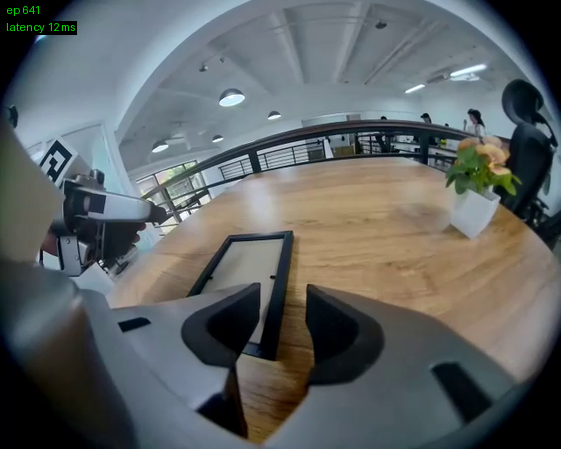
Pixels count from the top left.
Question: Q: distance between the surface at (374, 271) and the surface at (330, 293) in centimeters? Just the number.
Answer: 6.7

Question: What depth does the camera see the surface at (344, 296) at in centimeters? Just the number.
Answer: 8.3

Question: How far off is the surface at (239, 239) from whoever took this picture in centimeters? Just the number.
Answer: 20.8

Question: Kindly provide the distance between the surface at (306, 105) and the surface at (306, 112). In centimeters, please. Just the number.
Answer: 30.7

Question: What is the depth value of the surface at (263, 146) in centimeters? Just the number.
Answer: 85.2

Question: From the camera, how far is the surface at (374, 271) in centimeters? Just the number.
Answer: 11.8

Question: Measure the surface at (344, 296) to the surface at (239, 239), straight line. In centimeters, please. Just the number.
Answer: 17.1

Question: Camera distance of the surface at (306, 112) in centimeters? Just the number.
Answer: 447.5

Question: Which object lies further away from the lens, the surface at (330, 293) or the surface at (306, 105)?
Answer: surface at (306, 105)

